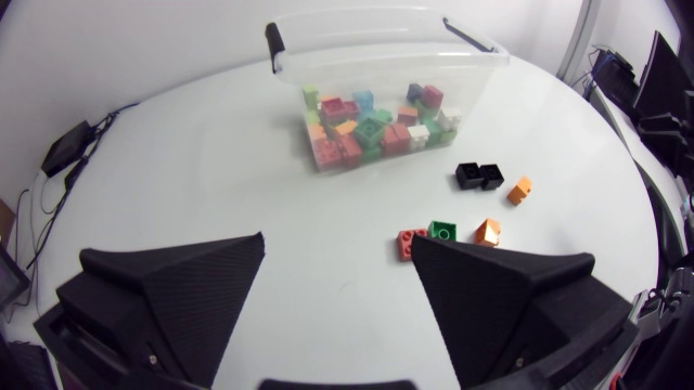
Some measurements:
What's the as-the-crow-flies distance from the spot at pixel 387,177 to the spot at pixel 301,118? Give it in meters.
Looks like 0.185 m.
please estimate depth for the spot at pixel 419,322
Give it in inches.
About 8.6 in from the camera.
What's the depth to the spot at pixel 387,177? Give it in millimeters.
335 mm from the camera.
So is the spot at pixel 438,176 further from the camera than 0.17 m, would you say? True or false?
true
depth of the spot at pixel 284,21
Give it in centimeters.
It's about 28.7 cm away.
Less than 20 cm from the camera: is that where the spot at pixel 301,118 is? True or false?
false
